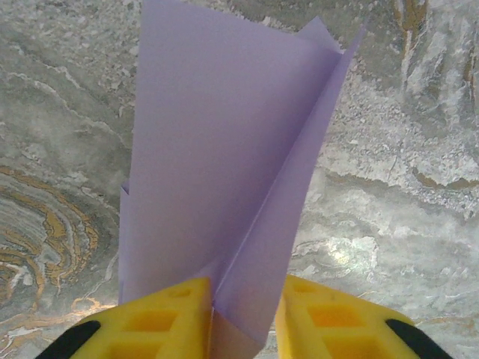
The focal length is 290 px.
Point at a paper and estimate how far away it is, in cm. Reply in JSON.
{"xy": [236, 93], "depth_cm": 10.2}
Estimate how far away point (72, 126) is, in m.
0.099
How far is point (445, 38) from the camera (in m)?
0.119
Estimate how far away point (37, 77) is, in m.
0.094
